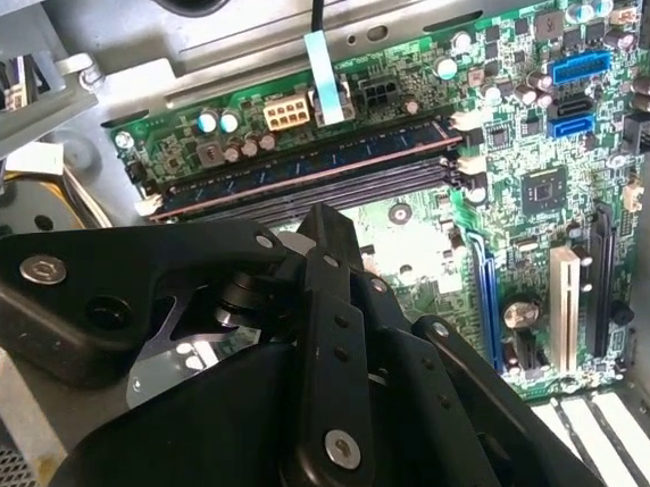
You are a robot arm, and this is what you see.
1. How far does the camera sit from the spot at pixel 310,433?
Roughly 6.2 centimeters.
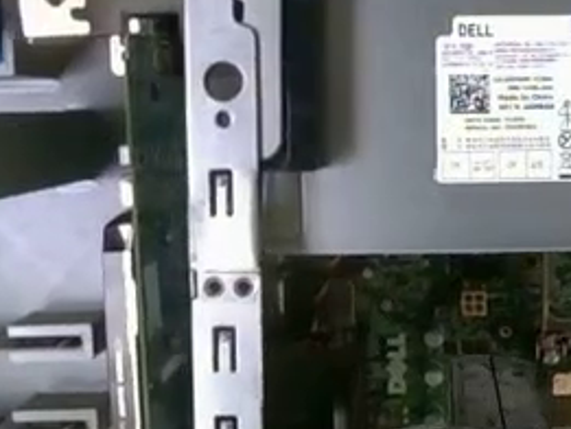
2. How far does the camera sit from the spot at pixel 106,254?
Roughly 31.8 centimeters.
